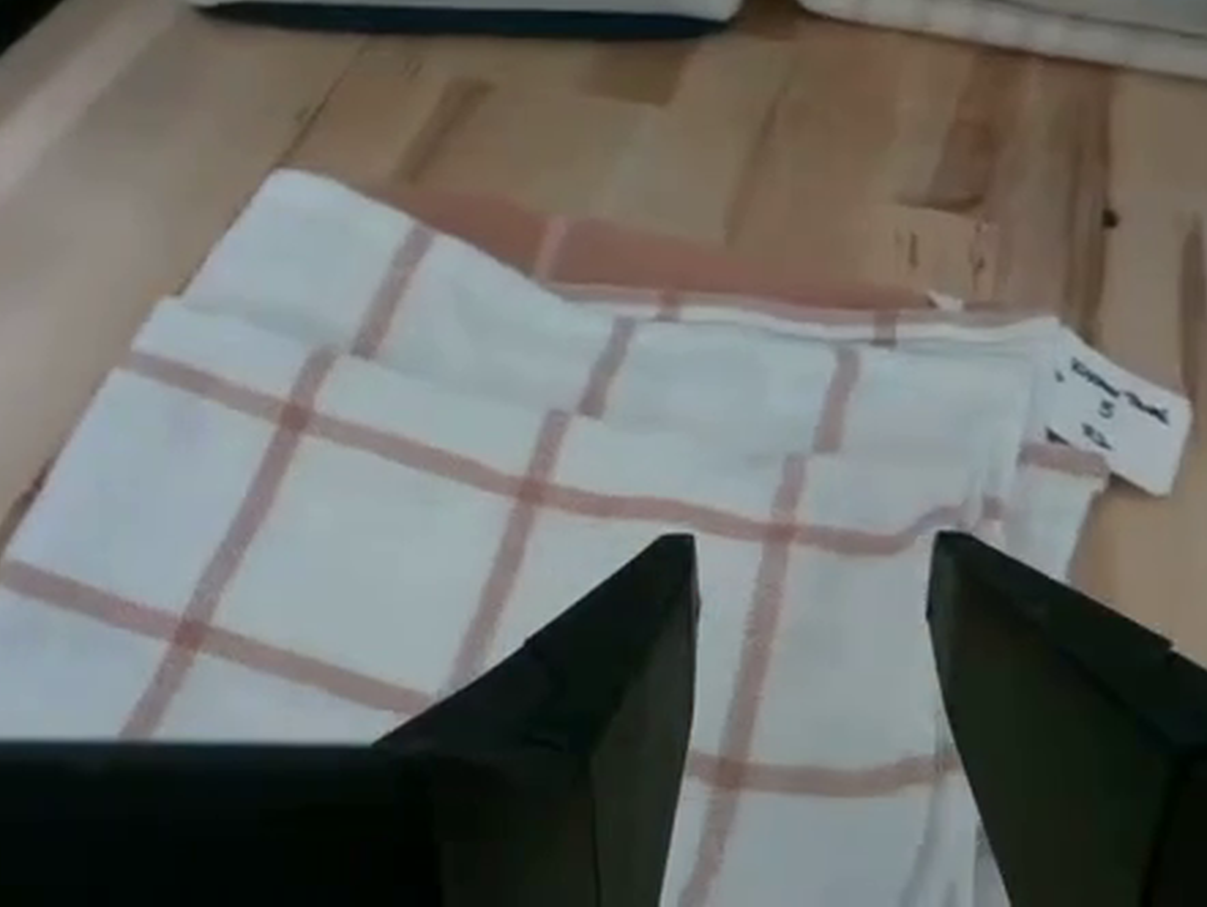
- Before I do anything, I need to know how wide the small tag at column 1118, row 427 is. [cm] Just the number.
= 4.5
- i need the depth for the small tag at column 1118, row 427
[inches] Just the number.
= 10.5
